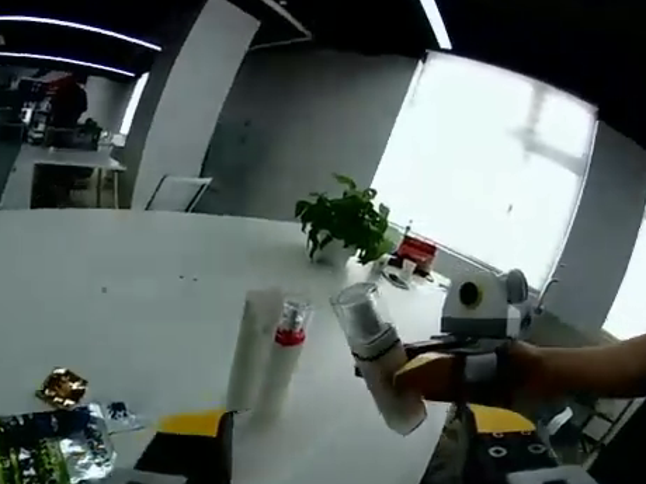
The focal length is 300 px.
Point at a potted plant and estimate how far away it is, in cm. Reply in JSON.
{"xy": [346, 225], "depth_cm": 106.7}
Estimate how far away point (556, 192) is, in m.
1.941
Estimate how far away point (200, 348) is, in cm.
42.9
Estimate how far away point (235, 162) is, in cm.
326.6
